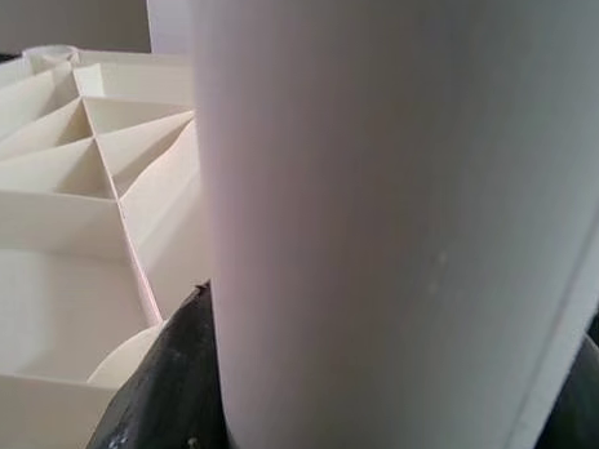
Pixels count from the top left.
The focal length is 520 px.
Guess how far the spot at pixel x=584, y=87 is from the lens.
0.049 m
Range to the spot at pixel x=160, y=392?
0.060 m
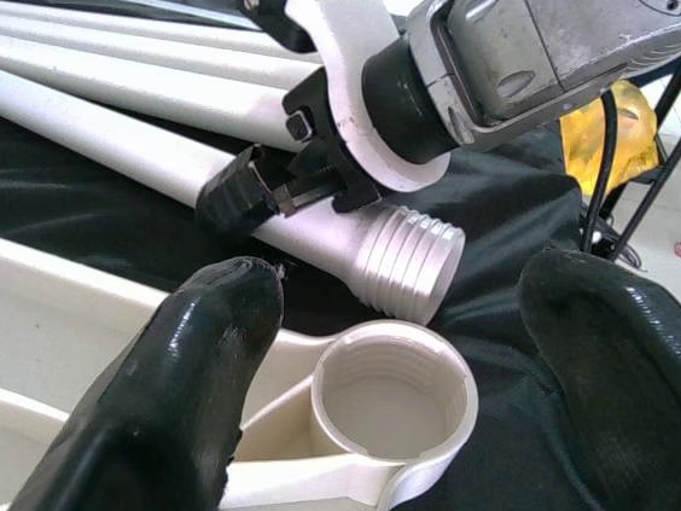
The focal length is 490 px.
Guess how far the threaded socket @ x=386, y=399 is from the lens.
0.195 m
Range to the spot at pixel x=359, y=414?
0.189 m
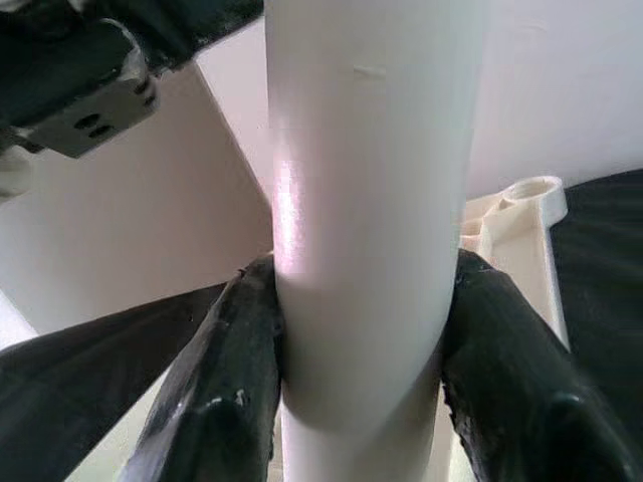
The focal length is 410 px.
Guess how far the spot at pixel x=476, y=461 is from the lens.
0.064 m
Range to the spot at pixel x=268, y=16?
0.066 m
